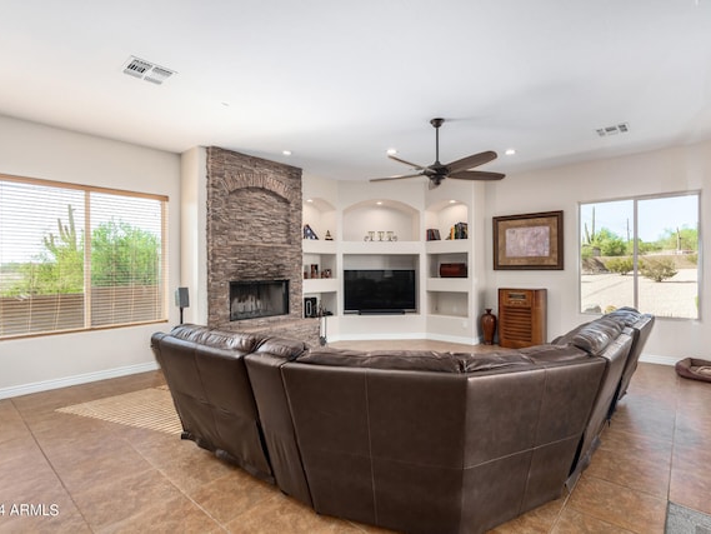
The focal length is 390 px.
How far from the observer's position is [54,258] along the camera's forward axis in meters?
4.47

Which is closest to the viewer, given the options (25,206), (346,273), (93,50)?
(93,50)

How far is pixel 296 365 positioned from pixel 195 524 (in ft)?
3.35

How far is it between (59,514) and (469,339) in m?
5.53

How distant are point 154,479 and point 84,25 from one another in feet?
9.60

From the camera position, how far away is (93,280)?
4.76 meters

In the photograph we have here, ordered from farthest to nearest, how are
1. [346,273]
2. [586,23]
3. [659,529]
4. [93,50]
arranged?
[346,273]
[93,50]
[586,23]
[659,529]

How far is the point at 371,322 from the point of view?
701 centimetres

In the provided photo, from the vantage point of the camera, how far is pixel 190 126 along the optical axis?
4.37 metres

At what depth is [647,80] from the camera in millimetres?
3111

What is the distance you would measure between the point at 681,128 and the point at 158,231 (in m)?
6.50

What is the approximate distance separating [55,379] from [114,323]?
811 mm

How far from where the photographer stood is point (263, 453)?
227 cm

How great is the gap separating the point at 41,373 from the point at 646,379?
677cm

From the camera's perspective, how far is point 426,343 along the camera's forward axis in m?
6.58

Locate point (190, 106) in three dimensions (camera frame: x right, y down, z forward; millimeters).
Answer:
(-1599, -1557, 3822)

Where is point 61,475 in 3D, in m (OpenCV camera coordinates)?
(-1.87, 1.34, 2.55)

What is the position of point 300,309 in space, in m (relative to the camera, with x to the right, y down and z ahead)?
(-0.86, 0.68, 6.17)

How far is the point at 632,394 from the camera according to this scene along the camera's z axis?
384cm

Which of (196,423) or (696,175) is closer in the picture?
(196,423)

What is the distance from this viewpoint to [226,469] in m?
2.57

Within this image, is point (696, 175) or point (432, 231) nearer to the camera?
point (696, 175)

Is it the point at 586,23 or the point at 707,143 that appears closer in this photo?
the point at 586,23
